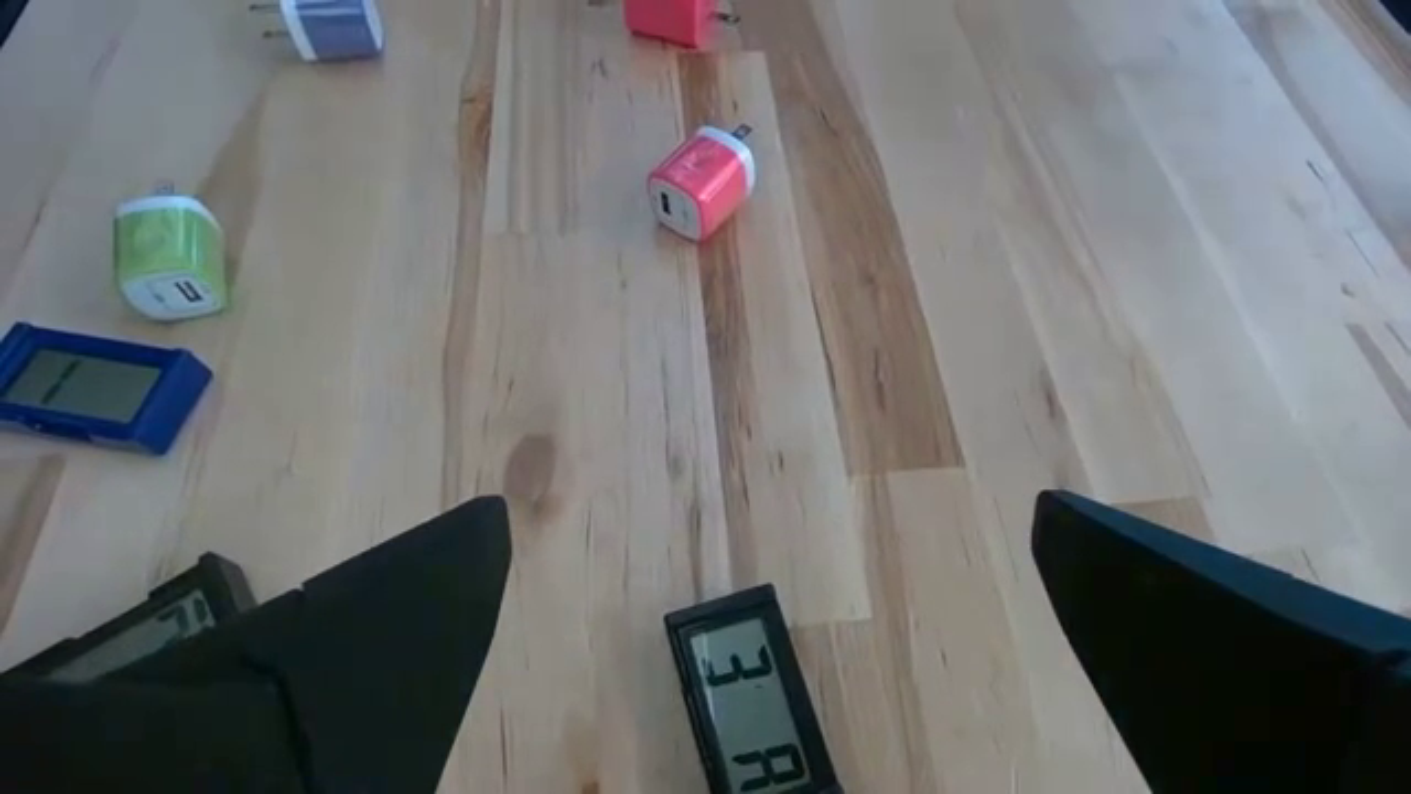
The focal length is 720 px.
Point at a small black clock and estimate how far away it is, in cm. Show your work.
Position in the image: (761, 746)
Edge pixels: (694, 722), (805, 687)
Size in pixels = √((805 − 694)² + (722 − 687)²) = 116 px
True size ≈ 3.3 cm
Distance from the camera = focal length × true size ÷ size in pixels = 720 × 3.3 ÷ 116 = 20.5 cm
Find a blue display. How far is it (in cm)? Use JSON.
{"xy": [95, 389], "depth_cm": 24.0}
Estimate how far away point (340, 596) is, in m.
0.071
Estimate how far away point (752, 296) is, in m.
0.288
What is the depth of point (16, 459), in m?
0.240
